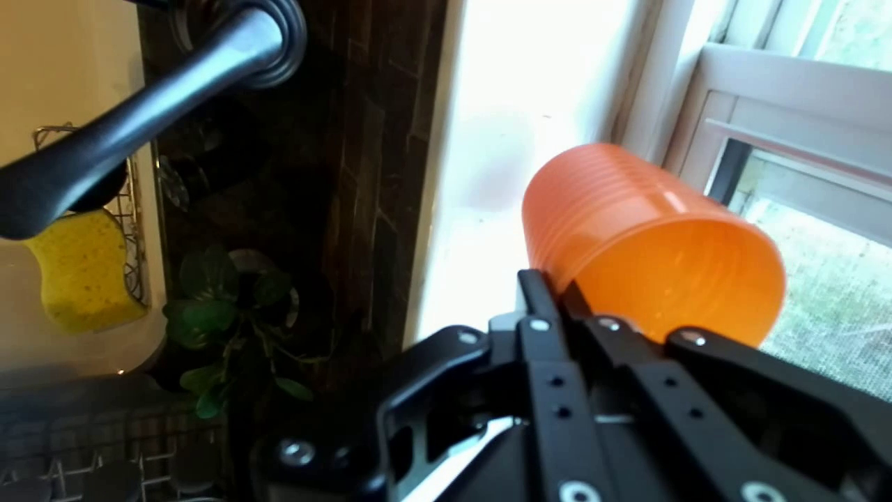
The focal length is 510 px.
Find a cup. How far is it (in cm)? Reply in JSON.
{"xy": [592, 192], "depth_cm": 17.0}
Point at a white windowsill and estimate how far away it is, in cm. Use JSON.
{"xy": [481, 210], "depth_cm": 23.9}
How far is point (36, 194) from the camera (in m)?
0.143
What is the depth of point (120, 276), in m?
0.499
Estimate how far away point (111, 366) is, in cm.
49.2
